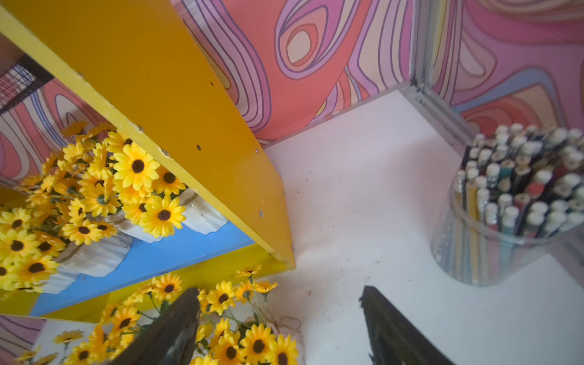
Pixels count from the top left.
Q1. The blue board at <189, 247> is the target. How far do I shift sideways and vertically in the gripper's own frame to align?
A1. 14.7 centimetres to the left, 13.7 centimetres down

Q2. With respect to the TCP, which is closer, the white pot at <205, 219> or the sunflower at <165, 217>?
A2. The sunflower

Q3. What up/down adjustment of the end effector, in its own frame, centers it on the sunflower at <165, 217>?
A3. 3.2 centimetres down

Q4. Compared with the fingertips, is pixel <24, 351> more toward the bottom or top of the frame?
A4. Bottom

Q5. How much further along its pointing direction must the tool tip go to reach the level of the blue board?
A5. 17.7 centimetres

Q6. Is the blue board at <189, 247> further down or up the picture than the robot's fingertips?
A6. Up

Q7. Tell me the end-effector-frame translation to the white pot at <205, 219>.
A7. 11.2 centimetres to the left, 8.5 centimetres down, 17.3 centimetres forward

